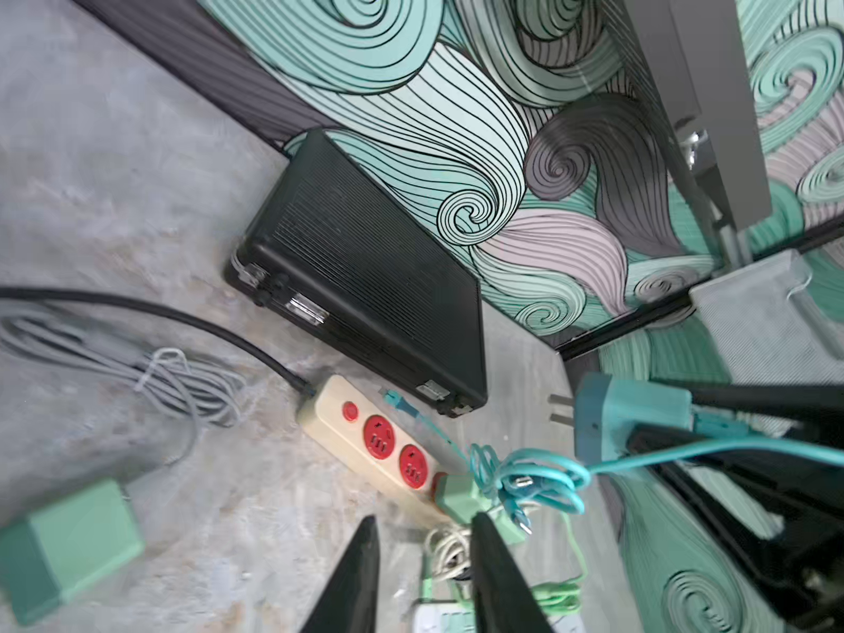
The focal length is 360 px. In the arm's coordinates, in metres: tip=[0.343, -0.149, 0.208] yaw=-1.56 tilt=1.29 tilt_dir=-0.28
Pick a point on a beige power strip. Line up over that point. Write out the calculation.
Beige power strip: pixel (342, 420)
Where the gripper would land: (180, 589)
Offset right in the picture ~ 0.072 m
Offset up in the picture ~ 0.112 m
Picture right, in the arm's axes = (cos(yaw), sin(yaw)) = (cos(-1.56), sin(-1.56)) = (0.011, -1.000)
Picture up, in the arm's axes = (-sin(yaw), cos(yaw)) = (1.000, 0.011)
Move = offset right * picture right + offset up * picture up = 0.072 * (0.011, -1.000) + 0.112 * (1.000, 0.011) = (0.113, -0.071) m
Target = tip + move = (0.343, -0.149) + (0.113, -0.071) = (0.456, -0.220) m
Length of the move = sqrt(0.113**2 + (-0.071)**2) = 0.133 m
Lined up already (within 0.02 m)? 0.133 >= 0.02, so no
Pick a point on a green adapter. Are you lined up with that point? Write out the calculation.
Green adapter: pixel (54, 552)
Where the gripper would land: (180, 589)
Offset right in the picture ~ -0.064 m
Offset up in the picture ~ 0.007 m
Picture right, in the arm's axes = (cos(yaw), sin(yaw)) = (cos(-1.56), sin(-1.56)) = (0.011, -1.000)
Picture up, in the arm's axes = (-sin(yaw), cos(yaw)) = (1.000, 0.011)
Move = offset right * picture right + offset up * picture up = -0.064 * (0.011, -1.000) + 0.007 * (1.000, 0.011) = (0.006, 0.064) m
Target = tip + move = (0.343, -0.149) + (0.006, 0.064) = (0.349, -0.085) m
Length of the move = sqrt(0.006**2 + 0.064**2) = 0.064 m
Lined up (within 0.02 m)? 0.064 >= 0.02, so no
